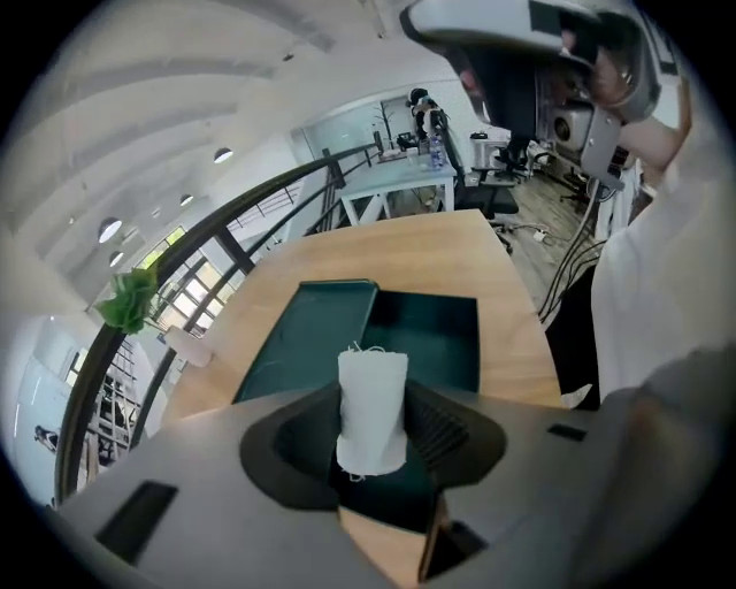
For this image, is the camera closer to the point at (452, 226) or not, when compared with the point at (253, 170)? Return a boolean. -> true
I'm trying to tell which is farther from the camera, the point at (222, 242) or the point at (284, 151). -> the point at (284, 151)
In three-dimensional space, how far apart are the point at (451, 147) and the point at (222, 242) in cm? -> 144.6 cm
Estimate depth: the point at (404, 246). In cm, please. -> 41.3 cm
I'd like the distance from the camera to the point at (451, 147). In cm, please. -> 91.6 cm
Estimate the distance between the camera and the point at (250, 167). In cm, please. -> 371.9 cm
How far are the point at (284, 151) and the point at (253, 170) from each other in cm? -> 118.5 cm
